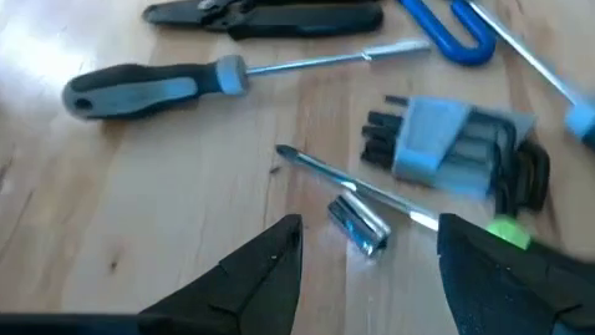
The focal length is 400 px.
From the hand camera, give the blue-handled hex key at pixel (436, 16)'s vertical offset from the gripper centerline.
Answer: Up 6 centimeters.
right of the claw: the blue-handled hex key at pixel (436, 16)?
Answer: Yes.
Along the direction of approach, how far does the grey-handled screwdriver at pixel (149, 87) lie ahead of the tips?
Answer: 12 centimeters.
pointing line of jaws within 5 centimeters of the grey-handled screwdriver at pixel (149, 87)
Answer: No.
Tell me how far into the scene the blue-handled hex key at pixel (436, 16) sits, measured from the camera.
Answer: 23 centimeters.
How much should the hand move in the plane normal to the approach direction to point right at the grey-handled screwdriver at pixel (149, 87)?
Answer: Left 11 centimeters, up 2 centimeters.
